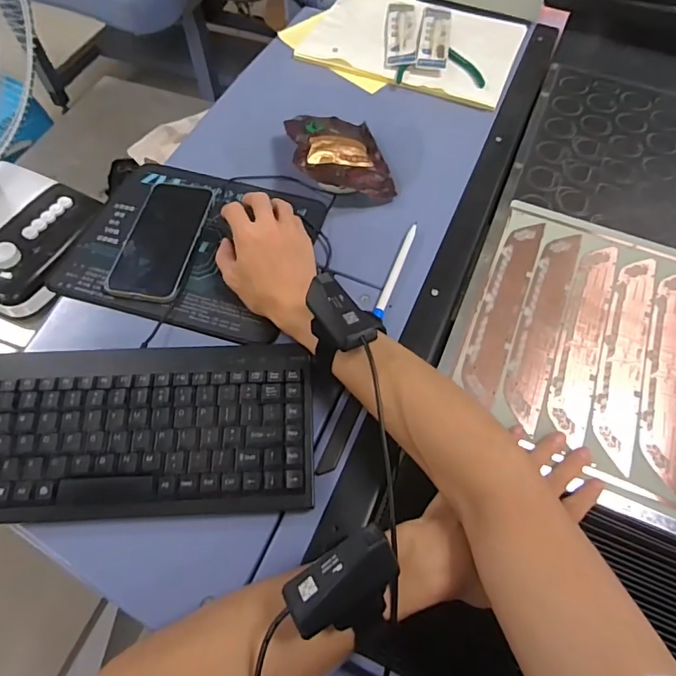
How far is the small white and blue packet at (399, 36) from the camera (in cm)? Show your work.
Opposite edges: (399, 3), (399, 67)
Real size across the line of sight: about 9.9 cm
Size in pixels = 67 - 3 = 64 px
Focal length: about 470 px
Distance from the camera = focal length * real size / size in pixels = 470 * 9.9 / 64 = 72.7 cm
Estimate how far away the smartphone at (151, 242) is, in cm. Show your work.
Opposite edges: (182, 185), (136, 300)
Real size across the line of sight: about 13.6 cm
Size in pixels = sqrt((182 - 136)^2 + (300 - 185)^2) = 124 px
Distance from the camera = focal length * real size / size in pixels = 470 * 13.6 / 124 = 51.5 cm
